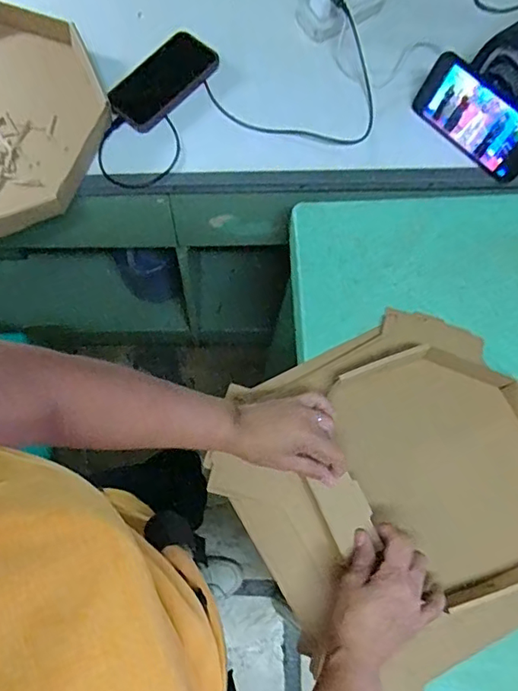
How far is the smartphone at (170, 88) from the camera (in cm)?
72.4
